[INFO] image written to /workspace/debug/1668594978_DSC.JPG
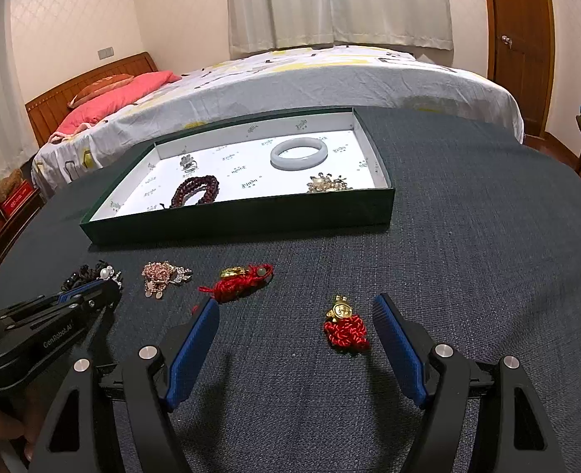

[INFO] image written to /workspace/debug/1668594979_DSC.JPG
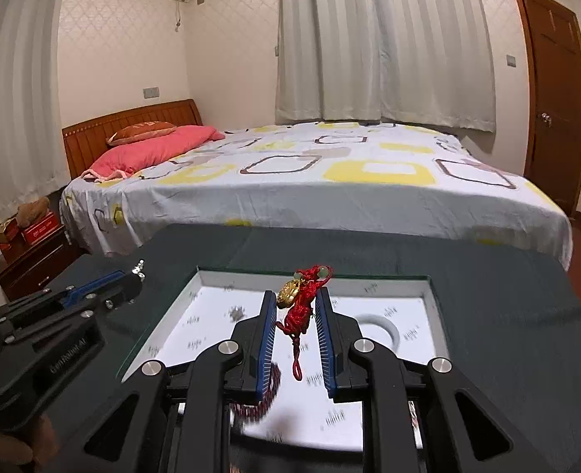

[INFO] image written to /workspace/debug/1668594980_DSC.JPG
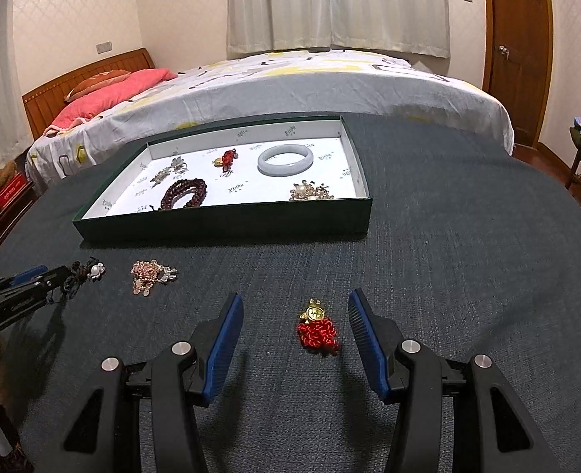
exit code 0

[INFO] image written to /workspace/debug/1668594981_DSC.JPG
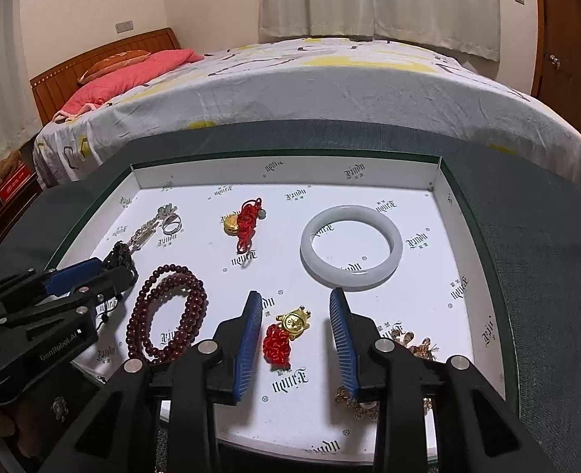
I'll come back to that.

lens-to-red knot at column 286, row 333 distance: 0.127 meters
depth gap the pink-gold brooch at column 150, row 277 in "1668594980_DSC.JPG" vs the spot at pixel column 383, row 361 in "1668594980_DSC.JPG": 0.120 meters
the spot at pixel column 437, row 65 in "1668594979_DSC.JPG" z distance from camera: 1.211 meters
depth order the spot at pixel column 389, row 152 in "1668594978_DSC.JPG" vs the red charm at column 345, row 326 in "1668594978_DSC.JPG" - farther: The spot at pixel column 389, row 152 in "1668594978_DSC.JPG"
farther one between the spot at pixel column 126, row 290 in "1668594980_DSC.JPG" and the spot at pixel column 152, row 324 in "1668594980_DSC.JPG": The spot at pixel column 126, row 290 in "1668594980_DSC.JPG"
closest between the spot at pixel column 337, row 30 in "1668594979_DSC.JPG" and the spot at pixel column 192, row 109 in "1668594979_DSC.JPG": The spot at pixel column 337, row 30 in "1668594979_DSC.JPG"
